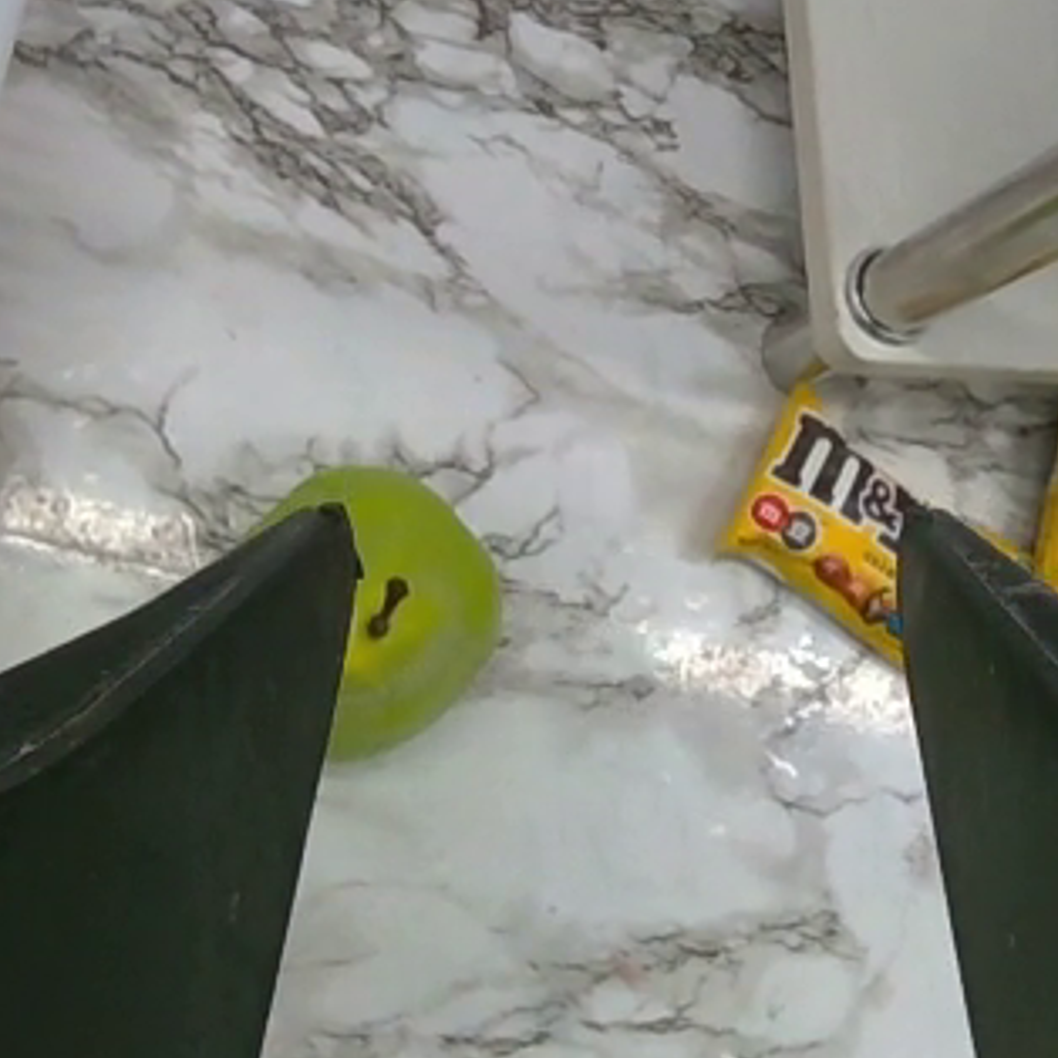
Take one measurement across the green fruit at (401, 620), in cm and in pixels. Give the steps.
Physical size ≈ 6.7 cm
Opposite edges: (357, 468), (430, 721)
Size in pixels = sqrt((430 - 357)^2 + (721 - 468)^2) = 263 px
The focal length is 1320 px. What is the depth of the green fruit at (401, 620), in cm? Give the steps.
Depth = focal length * physical size / size in pixels = 1320 * 6.7 / 263 = 33.6 cm
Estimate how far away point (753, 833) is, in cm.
40.6
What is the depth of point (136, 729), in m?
0.092
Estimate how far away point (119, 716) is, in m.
0.089
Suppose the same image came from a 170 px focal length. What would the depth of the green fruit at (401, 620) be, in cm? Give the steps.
Depth = focal length * physical size / size in pixels = 170 * 6.7 / 263 = 4.3 cm
